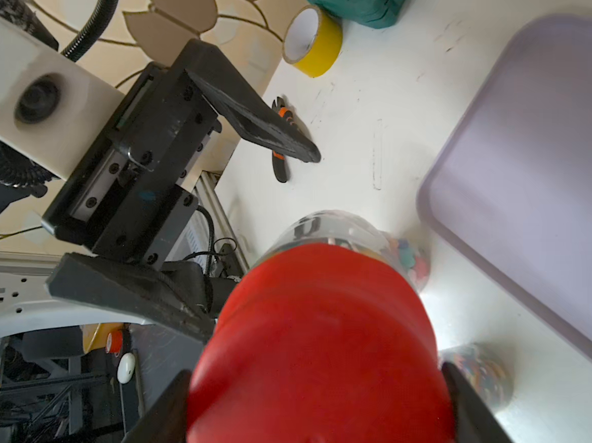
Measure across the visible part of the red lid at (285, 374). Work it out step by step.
True size ≈ 6.2 cm
Endpoints: (193, 374), (440, 374)
Apparent size = 440 - 193 = 247 px
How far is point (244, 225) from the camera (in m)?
0.627
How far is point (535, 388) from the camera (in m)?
0.280
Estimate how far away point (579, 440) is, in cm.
25.6
